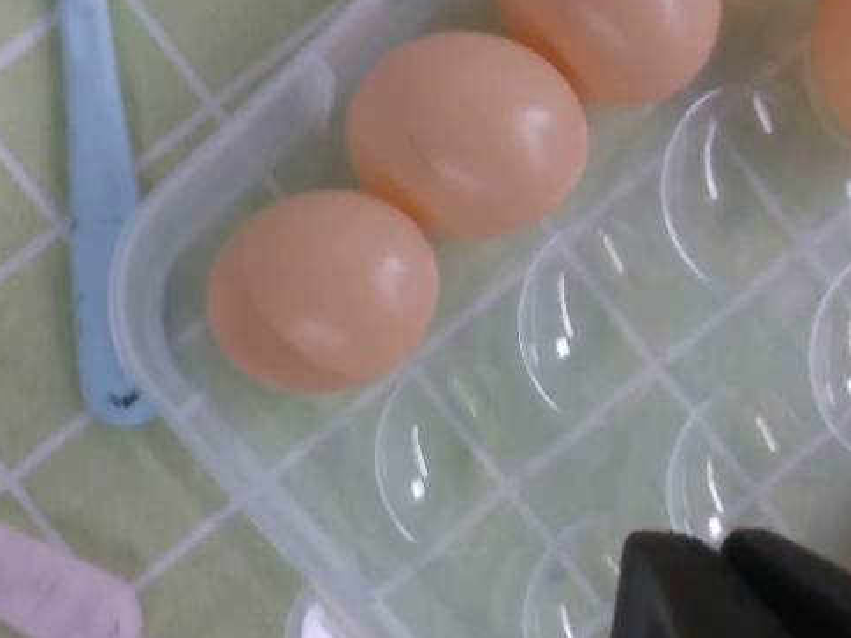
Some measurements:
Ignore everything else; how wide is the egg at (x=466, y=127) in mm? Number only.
49

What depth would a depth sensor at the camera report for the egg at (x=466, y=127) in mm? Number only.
221

